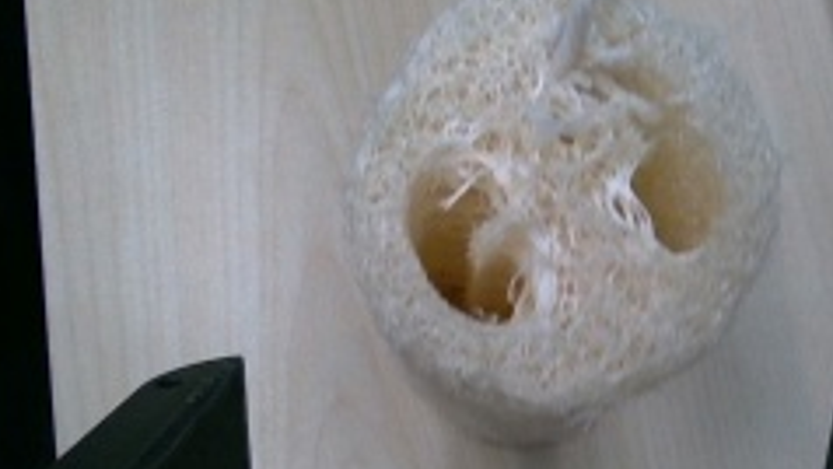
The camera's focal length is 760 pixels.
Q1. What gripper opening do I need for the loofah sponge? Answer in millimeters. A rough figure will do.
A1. 59

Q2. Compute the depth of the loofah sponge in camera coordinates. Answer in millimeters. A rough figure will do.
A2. 106

